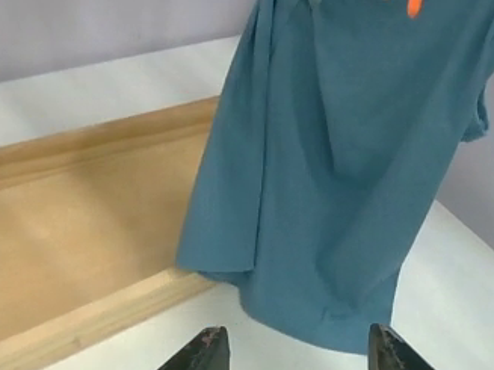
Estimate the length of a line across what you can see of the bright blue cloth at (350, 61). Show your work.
Real size ≈ 21.3 cm
Edges: (257, 3), (475, 138)
Apparent size = √((475 - 257)² + (138 - 3)²) = 256 px
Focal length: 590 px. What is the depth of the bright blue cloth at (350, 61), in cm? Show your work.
Depth = focal length × real size / apparent size = 590 × 21.3 / 256 = 49.1 cm
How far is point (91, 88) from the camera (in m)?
0.811
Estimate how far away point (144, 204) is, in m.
0.698
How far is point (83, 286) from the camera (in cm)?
60.3
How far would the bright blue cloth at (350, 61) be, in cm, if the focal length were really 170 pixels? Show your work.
Depth = focal length × real size / apparent size = 170 × 21.3 / 256 = 14.1 cm
